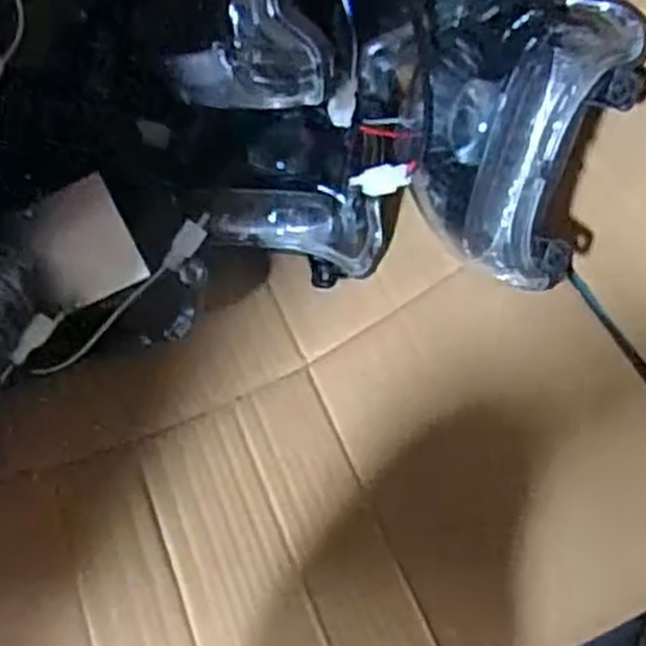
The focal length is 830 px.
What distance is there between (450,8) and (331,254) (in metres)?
0.151

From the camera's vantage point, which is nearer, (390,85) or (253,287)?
(390,85)

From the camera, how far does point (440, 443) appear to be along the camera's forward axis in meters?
0.441

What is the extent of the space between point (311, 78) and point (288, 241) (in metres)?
0.117

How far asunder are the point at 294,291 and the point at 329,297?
0.025 metres

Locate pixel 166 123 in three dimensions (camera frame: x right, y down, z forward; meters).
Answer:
(-0.092, -0.114, 0.512)

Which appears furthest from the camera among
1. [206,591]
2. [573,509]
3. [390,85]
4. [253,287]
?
[253,287]

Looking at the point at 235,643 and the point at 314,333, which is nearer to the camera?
the point at 235,643

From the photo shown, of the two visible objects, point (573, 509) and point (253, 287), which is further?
point (253, 287)

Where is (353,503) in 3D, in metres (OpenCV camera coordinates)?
(0.017, 0.100, 0.445)

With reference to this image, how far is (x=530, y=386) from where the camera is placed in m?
0.426

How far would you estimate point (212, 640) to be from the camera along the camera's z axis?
0.415 metres

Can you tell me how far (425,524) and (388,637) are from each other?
0.061 meters

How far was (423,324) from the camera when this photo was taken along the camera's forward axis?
18.91 inches

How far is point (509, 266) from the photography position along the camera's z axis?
1.377 feet

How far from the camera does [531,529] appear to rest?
0.394 meters

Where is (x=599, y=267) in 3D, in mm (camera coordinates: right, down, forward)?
(143, -27, 434)

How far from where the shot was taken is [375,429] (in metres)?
0.464

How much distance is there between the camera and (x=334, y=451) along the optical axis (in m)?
0.465

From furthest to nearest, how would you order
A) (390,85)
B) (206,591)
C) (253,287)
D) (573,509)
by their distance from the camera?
(253,287) > (390,85) > (206,591) > (573,509)

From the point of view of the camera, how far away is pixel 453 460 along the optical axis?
0.432 metres

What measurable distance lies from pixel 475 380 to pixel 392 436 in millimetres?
55

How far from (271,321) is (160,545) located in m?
0.152
